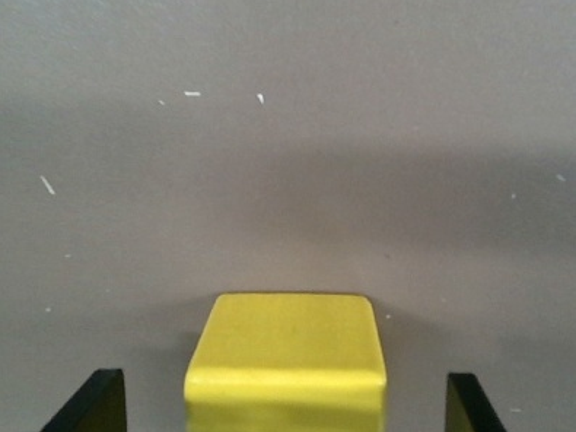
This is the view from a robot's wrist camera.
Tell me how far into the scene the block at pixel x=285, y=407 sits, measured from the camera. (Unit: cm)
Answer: 14.0
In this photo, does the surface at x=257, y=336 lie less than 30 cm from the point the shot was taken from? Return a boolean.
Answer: True
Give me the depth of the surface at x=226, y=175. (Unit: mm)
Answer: 174
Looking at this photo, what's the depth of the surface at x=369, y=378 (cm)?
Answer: 13.9
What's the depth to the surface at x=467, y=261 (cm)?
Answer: 17.6
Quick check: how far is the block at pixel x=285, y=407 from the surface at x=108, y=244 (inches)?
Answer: 3.1
